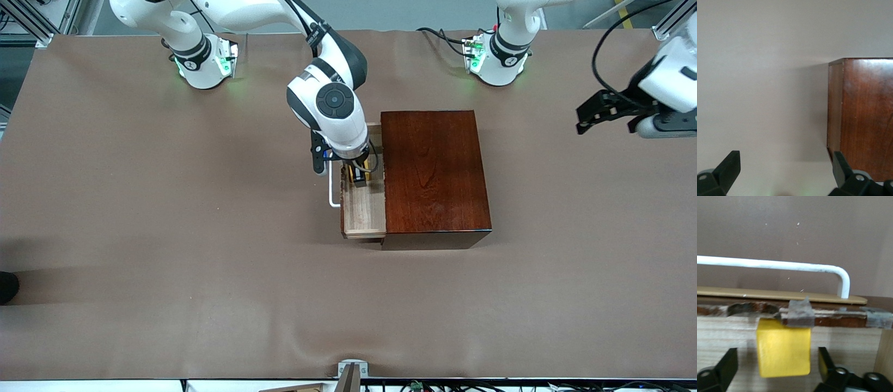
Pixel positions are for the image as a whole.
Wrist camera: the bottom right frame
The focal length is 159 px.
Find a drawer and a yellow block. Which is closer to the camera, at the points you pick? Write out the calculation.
Drawer: pixel (706, 335), depth ≈ 18.3 cm
Yellow block: pixel (783, 348), depth ≈ 13.2 cm
Depths: 13.2 < 18.3
Closer to the camera: yellow block
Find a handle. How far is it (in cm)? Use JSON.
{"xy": [759, 263], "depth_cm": 14.1}
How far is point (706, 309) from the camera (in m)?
0.113
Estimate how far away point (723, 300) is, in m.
0.126
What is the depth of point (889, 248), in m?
0.292
